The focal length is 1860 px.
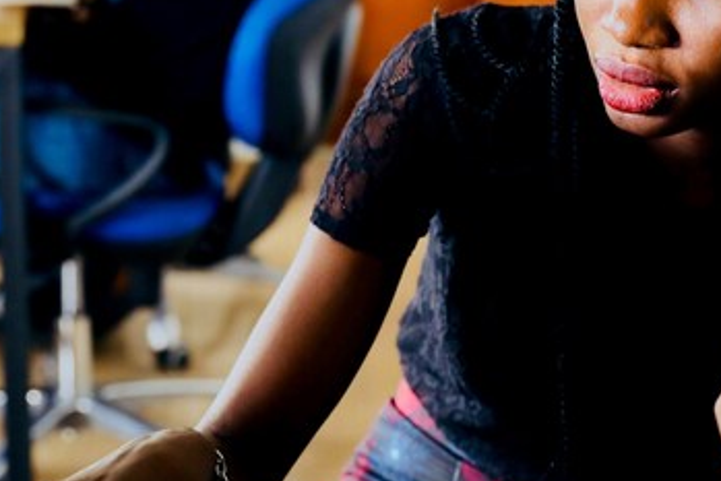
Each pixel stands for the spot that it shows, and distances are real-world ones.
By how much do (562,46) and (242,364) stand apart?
1.05ft

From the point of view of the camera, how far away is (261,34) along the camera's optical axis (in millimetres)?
2495

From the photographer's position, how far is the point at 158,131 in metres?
2.53

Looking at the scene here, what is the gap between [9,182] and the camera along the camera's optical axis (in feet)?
8.03

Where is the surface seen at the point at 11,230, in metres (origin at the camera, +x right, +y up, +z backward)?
(-0.46, 0.01, -2.46)

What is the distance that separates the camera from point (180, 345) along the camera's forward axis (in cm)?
319

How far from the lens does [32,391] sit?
304cm

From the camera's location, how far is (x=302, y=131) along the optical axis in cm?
259

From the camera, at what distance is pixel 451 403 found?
1.41 meters

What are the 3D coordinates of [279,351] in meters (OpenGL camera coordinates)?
(-0.06, -0.08, -1.32)

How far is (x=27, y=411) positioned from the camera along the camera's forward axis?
2566mm

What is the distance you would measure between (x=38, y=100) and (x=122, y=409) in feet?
2.06

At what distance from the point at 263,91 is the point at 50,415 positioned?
0.70 m

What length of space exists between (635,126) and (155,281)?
2068 millimetres

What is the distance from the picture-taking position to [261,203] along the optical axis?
2.63 meters

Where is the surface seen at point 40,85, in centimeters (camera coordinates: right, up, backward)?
(-44, 21, -257)

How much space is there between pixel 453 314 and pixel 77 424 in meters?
1.65

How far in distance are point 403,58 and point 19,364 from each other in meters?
1.33
